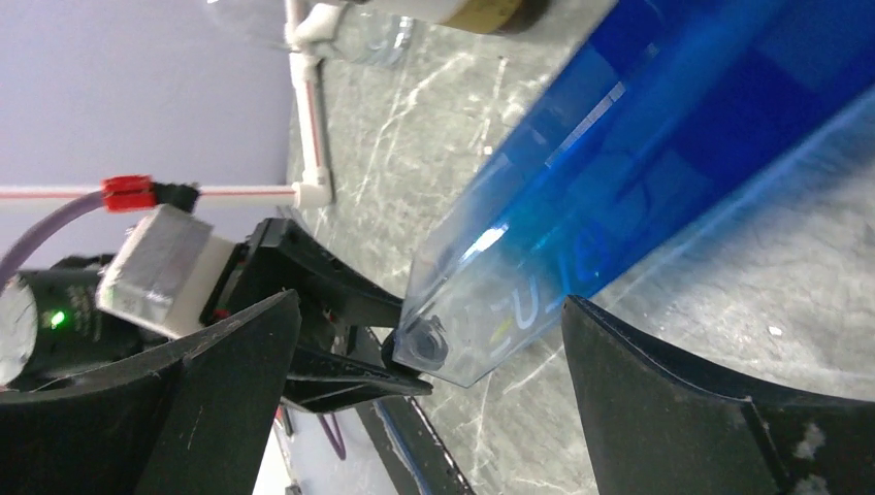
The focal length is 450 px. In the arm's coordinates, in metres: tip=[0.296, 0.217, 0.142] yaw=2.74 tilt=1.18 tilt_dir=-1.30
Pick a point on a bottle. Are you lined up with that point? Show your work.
Bottle: pixel (493, 23)
Going straight down, the gripper lands at: (600, 281)
Offset right in the image ~ -0.083 m
Offset up in the image ~ 0.142 m
Image right, in the arm's axes = (cos(yaw), sin(yaw)) = (cos(2.74), sin(2.74)) = (-0.920, 0.391)
Image up, in the arm's axes = (-sin(yaw), cos(yaw)) = (-0.391, -0.920)
Move = offset right * image right + offset up * image up = -0.083 * (-0.920, 0.391) + 0.142 * (-0.391, -0.920) = (0.021, -0.163) m
New position = tip + move = (0.296, 0.217) + (0.021, -0.163) = (0.317, 0.054) m
Length of the move = sqrt(0.021**2 + (-0.163)**2) = 0.164 m
Lined up (within 0.02 m)? 0.164 >= 0.02, so no
